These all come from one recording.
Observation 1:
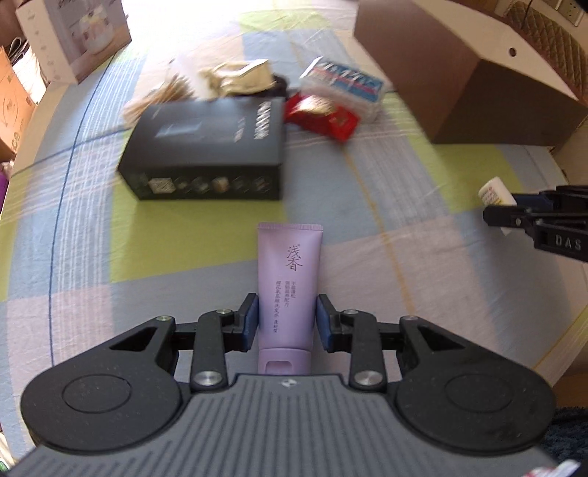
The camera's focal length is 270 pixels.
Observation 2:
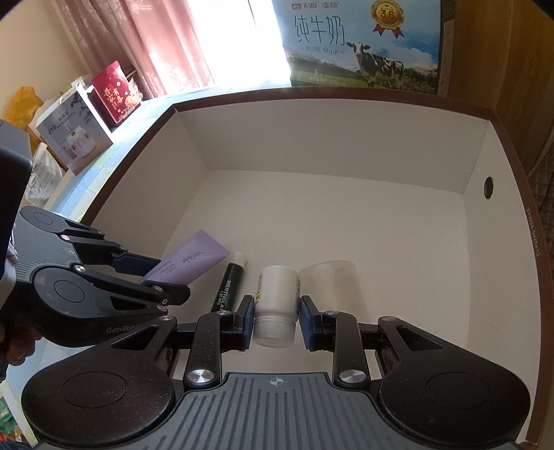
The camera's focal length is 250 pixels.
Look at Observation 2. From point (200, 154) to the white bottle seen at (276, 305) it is 27.0 cm.
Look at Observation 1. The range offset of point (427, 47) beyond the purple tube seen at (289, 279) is 5.7 cm.
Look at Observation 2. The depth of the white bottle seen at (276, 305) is 12.8 cm.
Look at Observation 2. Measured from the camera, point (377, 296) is 21.3 cm away.
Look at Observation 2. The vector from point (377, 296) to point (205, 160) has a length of 27.6 cm.
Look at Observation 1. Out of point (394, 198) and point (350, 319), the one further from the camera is point (394, 198).
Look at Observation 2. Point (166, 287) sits 18.1 cm from the camera.
